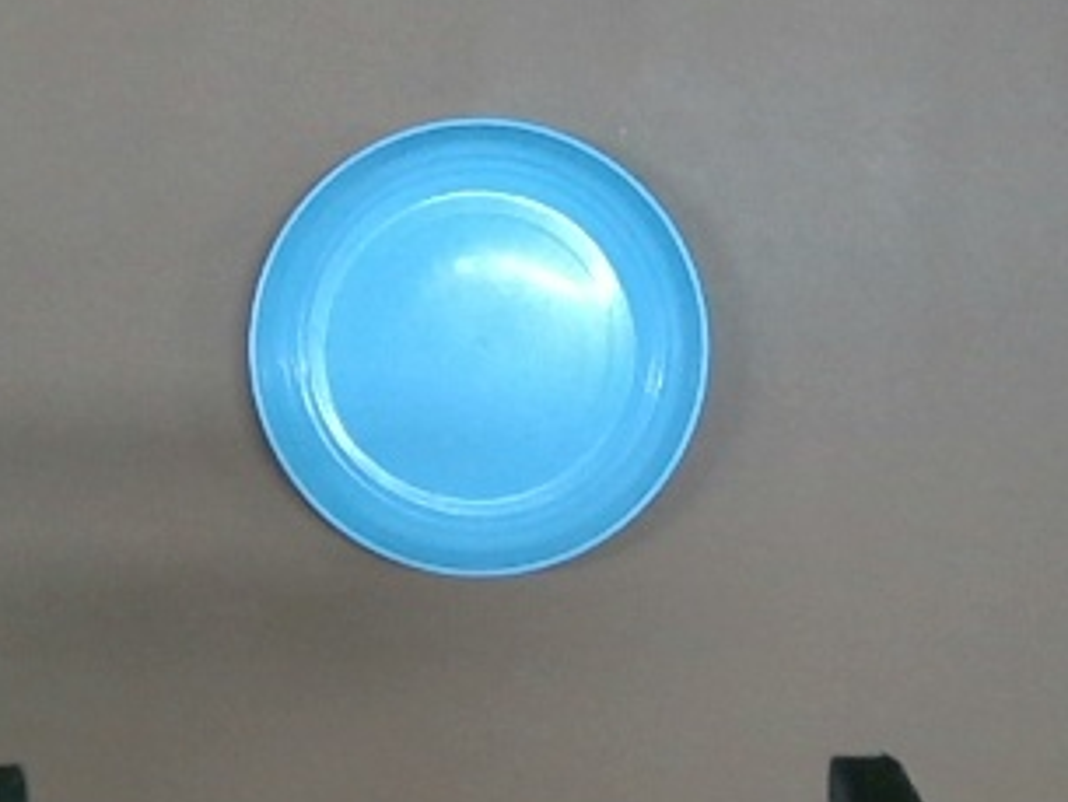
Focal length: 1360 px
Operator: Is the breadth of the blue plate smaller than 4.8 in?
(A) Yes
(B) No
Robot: B
